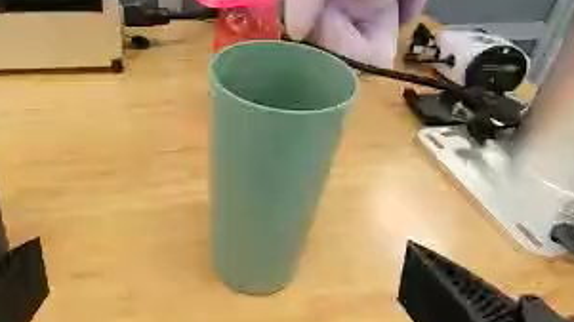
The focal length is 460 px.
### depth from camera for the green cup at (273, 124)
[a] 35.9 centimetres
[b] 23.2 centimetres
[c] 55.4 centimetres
b

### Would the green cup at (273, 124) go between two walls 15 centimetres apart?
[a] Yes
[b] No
a

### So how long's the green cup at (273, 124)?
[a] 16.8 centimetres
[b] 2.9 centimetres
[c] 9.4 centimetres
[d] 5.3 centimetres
a

